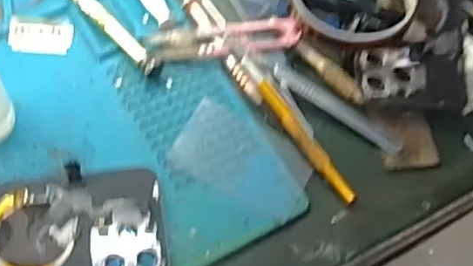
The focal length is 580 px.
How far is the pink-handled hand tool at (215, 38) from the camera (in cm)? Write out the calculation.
Opposite edges: (146, 51), (302, 31)
Actual size across the line of sight ≈ 10.7 cm
Apparent size = √((302 − 146)² + (51 − 31)²) = 157 px
Depth = focal length × actual size / apparent size = 580 × 10.7 / 157 = 39.5 cm
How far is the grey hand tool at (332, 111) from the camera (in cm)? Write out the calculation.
Opposite edges: (273, 66), (401, 150)
Actual size across the line of sight ≈ 10.3 cm
Apparent size = √((401 − 273)² + (150 − 66)²) = 153 px
Depth = focal length × actual size / apparent size = 580 × 10.3 / 153 = 39.0 cm
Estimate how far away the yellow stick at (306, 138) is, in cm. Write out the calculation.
Opposite edges: (261, 81), (353, 205)
Actual size across the line of sight ≈ 9.9 cm
Apparent size = √((353 − 261)² + (205 − 81)²) = 154 px
Depth = focal length × actual size / apparent size = 580 × 9.9 / 154 = 37.3 cm
